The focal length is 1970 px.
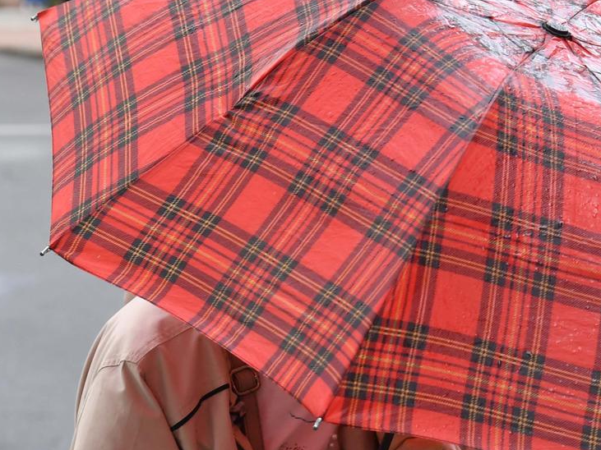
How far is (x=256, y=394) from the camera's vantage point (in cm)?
237

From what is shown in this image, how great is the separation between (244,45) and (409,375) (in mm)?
439

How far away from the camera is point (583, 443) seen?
6.87 ft

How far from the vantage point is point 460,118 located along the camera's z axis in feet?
7.13

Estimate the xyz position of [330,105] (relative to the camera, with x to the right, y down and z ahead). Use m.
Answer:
(0.03, -0.13, 2.20)

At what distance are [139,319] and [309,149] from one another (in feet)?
1.09

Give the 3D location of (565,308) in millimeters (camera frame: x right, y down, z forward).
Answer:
(289, 91, 2148)

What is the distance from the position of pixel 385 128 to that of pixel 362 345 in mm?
251

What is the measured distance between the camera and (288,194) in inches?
84.6

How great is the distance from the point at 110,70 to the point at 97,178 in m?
0.18

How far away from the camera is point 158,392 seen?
231 cm

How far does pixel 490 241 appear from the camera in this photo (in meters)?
2.14

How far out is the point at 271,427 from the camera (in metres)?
2.39

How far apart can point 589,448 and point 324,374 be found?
309 millimetres

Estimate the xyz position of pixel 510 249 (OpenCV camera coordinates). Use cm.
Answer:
(23, 3, 215)

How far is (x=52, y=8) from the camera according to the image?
8.28 ft

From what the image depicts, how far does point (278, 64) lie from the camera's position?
2.21 meters

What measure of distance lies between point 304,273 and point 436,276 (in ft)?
0.47
